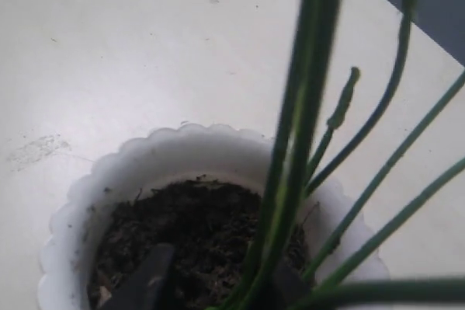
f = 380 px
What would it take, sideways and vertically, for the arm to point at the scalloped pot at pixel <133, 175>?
Move 3 cm left and 2 cm up.
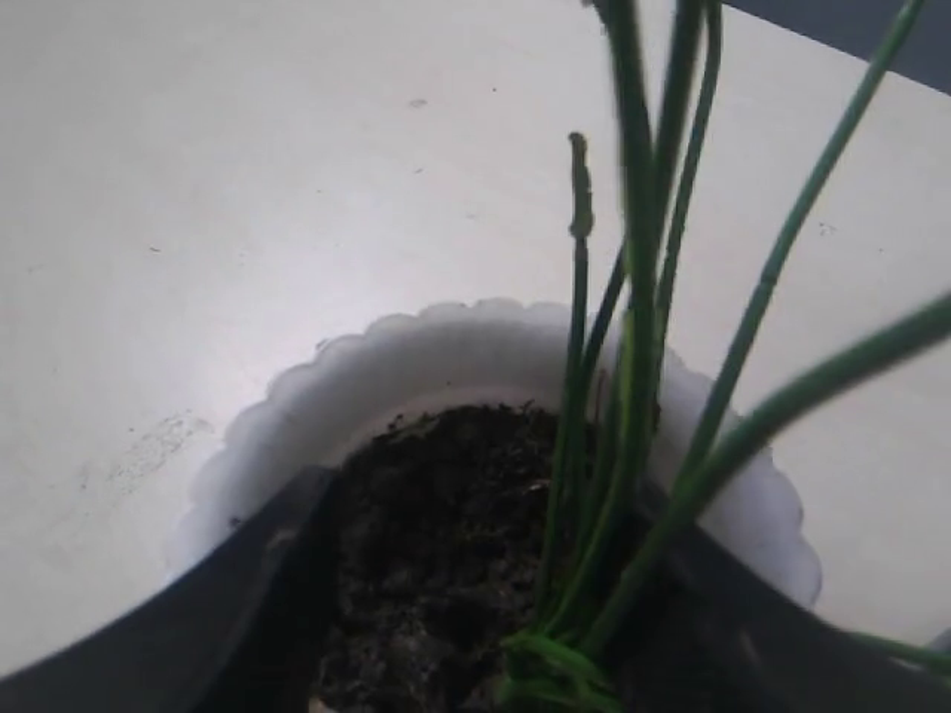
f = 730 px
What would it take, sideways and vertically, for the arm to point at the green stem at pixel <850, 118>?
Move 17 cm right and 4 cm up.
